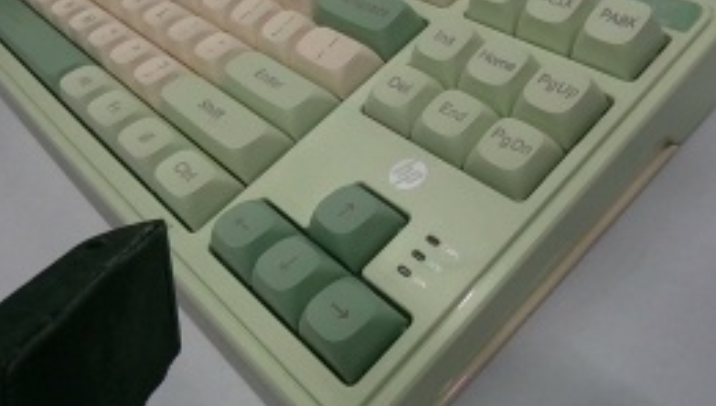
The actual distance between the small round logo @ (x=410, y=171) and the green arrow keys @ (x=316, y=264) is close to 0.035 m.
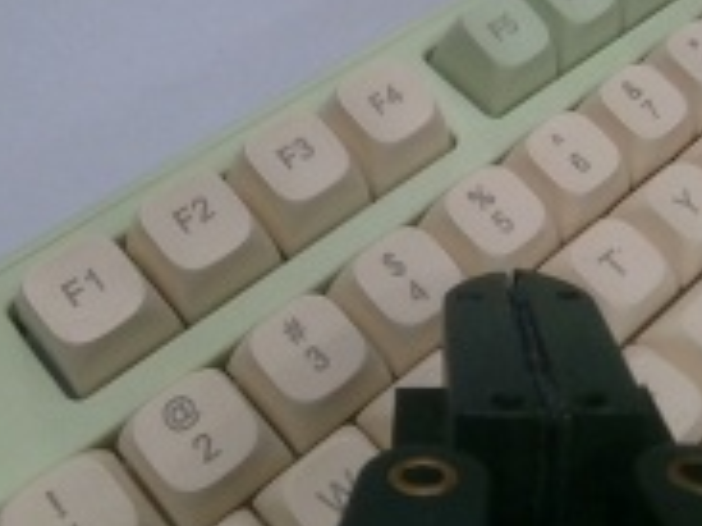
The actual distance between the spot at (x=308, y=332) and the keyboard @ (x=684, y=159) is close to 0.076 m.
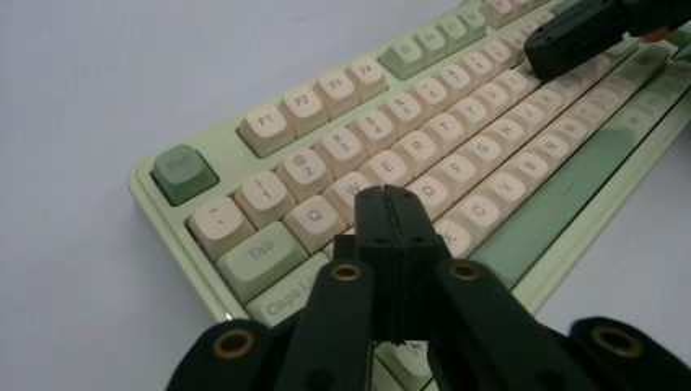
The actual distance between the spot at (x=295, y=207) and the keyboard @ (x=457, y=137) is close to 0.081 m.
